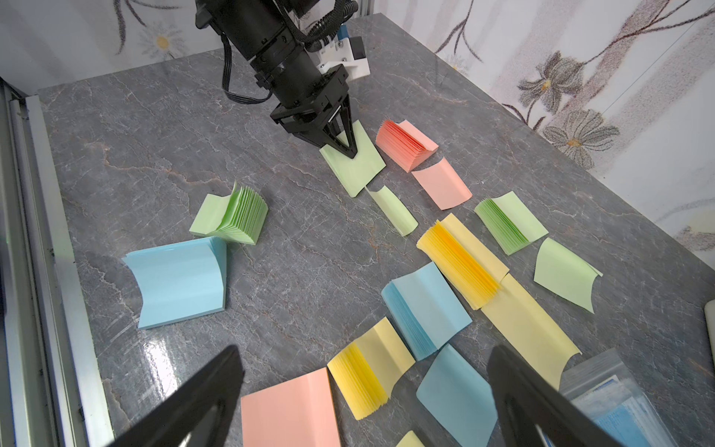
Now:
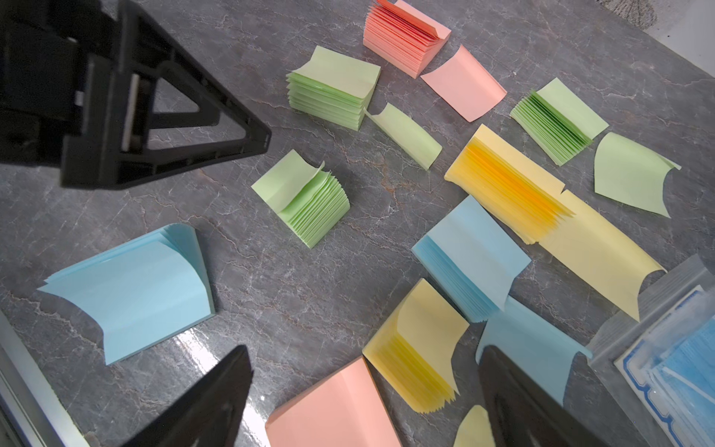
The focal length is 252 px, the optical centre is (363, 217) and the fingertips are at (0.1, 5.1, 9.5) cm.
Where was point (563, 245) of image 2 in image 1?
[502, 317]
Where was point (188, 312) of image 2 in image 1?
[205, 303]
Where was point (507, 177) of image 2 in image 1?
[460, 254]
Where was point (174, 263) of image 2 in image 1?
[208, 264]
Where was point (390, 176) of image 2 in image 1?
[376, 236]
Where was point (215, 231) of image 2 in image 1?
[240, 249]
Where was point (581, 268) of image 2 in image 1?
[514, 339]
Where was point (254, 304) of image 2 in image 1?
[254, 309]
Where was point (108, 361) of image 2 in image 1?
[138, 326]
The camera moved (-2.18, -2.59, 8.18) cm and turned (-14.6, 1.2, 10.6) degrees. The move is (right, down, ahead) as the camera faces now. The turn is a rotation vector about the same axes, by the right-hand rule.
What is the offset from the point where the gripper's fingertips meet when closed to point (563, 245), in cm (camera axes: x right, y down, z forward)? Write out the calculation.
In image 1: (502, 317)
Lens distortion: small
Corrected for the turn = (502, 317) rotated by (14.6, -1.2, -10.6) degrees = (498, 223)
Shift in x = 498 - 563 = -65 px
Pixels from centre = 498 - 363 = 135 px
Depth = (focal length * move right - pixels from centre * move ahead) / shift = (252 * (-2.18) - 135 * 8.18) / (-65) = (-549.36 - 1104.3) / (-65) = -1653.66 / (-65) = 25.4 cm
Right of the camera = (x - centre x) * depth / focal length = (563 - 363) * 25.4 / 252 = 20.2 cm
Down from the camera = (y - centre y) * depth / focal length = (245 - 217) * 25.4 / 252 = 2.8 cm
From the fingertips = (right, down, depth) - fingertips = (20.2, 2.8, 25.4) - (0.1, 5.1, 9.5) = (20.1, -2.3, 15.9) cm
Would closing now pinch that exact spot? no
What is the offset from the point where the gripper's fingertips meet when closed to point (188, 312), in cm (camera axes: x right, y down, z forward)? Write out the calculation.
In image 1: (205, 303)
Lens distortion: small
Corrected for the turn = (205, 303) rotated by (14.6, -1.2, -10.6) degrees = (220, 263)
Shift in y = 263 - 312 = -49 px
Pixels from centre = 263 - 217 = 46 px
Depth = (focal length * move down - pixels from centre * move ahead) / shift = (252 * (-2.59) - 46 * 8.18) / (-49) = (-652.68 - 376.28) / (-49) = -1028.96 / (-49) = 21.0 cm
Right of the camera ≈ -14.7 cm
Down from the camera ≈ 7.4 cm
From the fingertips = (right, down, depth) - fingertips = (-14.7, 7.4, 21.0) - (0.1, 5.1, 9.5) = (-14.8, 2.3, 11.5) cm
Would closing now pinch that exact spot? no
